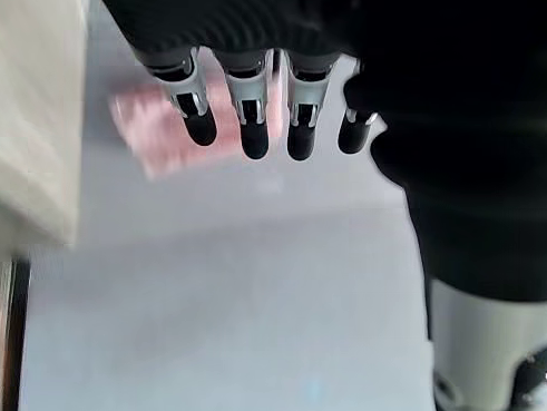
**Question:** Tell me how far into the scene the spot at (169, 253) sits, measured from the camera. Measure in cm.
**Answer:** 115.0 centimetres.

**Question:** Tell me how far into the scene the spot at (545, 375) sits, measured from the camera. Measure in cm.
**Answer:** 6.9 centimetres.

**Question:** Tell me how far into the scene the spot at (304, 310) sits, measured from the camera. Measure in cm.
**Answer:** 109.0 centimetres.

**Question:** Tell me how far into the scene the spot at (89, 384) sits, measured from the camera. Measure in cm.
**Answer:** 98.0 centimetres.

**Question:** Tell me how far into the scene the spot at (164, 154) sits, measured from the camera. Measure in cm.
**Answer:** 68.0 centimetres.

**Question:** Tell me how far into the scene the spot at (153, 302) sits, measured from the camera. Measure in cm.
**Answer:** 108.1 centimetres.

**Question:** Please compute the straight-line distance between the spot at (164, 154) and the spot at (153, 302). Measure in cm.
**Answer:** 58.6 centimetres.

